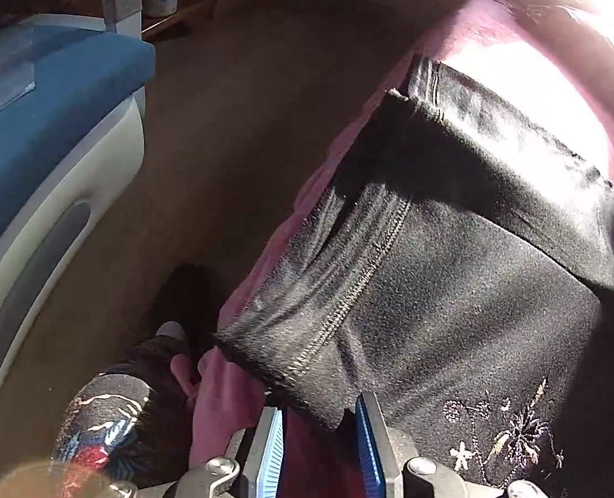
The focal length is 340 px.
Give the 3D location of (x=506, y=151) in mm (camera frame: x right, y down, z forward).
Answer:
(151, -82, 224)

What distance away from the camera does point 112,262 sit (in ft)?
1.94

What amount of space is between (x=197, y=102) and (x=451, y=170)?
30.99 inches

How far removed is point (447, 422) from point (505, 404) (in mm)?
36

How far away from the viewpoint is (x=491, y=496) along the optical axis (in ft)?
0.19

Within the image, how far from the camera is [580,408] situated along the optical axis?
0.448 feet

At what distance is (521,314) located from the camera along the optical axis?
6.03 inches

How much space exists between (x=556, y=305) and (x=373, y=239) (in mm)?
124

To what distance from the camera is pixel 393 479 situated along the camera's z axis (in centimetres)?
6.5

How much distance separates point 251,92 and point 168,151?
0.29 m

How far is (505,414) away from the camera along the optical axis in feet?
0.42

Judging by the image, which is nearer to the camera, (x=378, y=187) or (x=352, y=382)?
(x=352, y=382)

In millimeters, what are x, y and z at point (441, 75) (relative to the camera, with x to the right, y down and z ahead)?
(113, -157, 256)

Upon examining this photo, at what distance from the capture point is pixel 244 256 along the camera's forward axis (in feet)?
2.15

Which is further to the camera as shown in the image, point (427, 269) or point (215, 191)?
point (215, 191)

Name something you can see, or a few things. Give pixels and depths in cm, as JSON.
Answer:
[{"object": "pink bed cover", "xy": [482, 37], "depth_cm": 38.8}]

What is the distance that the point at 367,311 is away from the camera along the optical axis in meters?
0.14

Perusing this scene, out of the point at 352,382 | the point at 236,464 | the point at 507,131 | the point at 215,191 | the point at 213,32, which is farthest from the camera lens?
the point at 213,32
